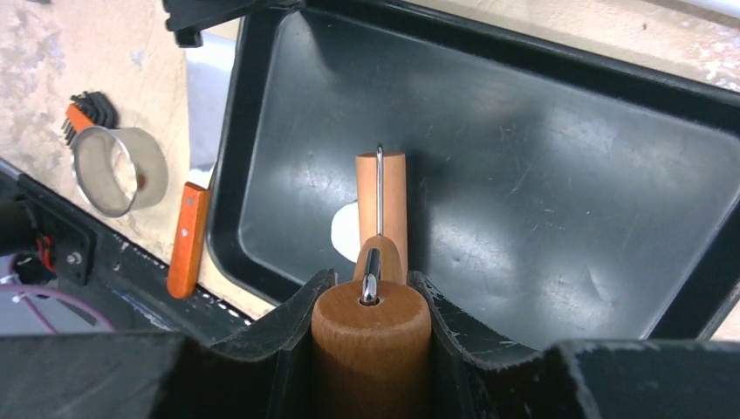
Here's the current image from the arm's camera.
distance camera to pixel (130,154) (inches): 12.6
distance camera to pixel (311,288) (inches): 4.6
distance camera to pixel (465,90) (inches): 9.7
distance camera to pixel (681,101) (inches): 7.9
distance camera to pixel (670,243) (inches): 8.8
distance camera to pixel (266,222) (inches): 12.8
